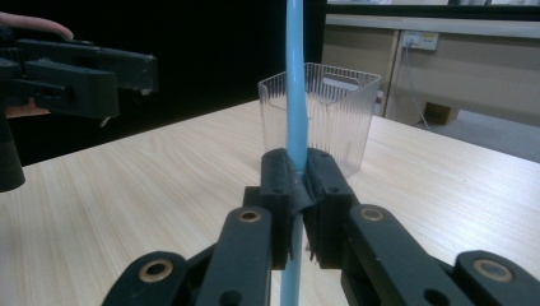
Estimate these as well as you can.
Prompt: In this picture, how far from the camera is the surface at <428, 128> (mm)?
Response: 1925

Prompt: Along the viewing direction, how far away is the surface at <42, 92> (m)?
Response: 0.139

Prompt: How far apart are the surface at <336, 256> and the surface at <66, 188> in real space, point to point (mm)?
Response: 357

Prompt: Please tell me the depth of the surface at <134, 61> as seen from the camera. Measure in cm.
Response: 18.6

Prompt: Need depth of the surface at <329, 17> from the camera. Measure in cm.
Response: 165.6

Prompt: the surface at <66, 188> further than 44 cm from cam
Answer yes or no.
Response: No

